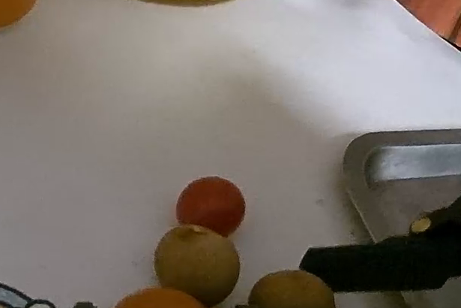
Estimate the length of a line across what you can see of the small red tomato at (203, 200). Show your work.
Physical size ≈ 2.4 cm
Edge pixels: (180, 194), (245, 213)
Size in the image = √((245 − 180)² + (213 − 194)²) = 68 px
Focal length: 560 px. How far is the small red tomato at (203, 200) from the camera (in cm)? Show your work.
Distance from the camera = focal length × physical size ÷ size in the image = 560 × 2.4 ÷ 68 = 19.8 cm
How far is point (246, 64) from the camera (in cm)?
29.8
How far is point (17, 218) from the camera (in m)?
0.19
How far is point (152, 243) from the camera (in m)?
0.20
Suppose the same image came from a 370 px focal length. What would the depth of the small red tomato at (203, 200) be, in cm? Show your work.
Distance from the camera = focal length × physical size ÷ size in the image = 370 × 2.4 ÷ 68 = 13.1 cm
